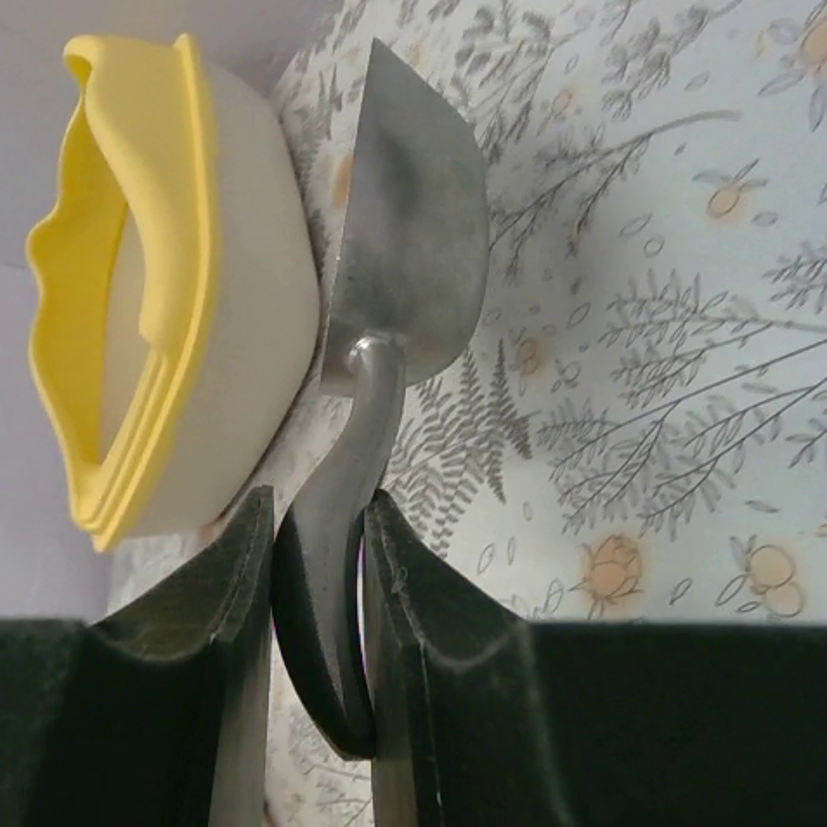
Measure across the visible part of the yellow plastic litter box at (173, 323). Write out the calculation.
Real size ≈ 34.8 cm
Endpoints: (169, 46), (177, 531)
Apparent size = √((177 - 169)² + (531 - 46)²) = 485 px
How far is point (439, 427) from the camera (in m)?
0.283
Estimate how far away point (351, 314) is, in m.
0.166
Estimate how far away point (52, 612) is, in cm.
85.8
